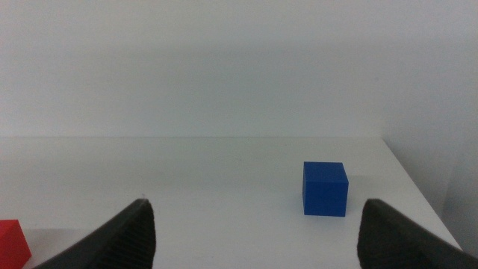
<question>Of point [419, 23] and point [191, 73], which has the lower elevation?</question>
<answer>point [191, 73]</answer>
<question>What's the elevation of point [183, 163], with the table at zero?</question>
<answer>0.0cm</answer>
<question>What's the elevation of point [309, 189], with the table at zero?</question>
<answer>3.9cm</answer>
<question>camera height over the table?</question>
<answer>26.5cm</answer>
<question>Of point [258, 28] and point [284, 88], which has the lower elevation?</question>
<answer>point [284, 88]</answer>
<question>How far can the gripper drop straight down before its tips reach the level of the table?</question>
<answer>18.9cm</answer>
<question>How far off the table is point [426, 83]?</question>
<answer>10.5cm</answer>
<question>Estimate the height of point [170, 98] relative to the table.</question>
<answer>8.2cm</answer>
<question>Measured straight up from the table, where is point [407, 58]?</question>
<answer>14.8cm</answer>
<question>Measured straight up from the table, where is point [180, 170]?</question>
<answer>0.0cm</answer>
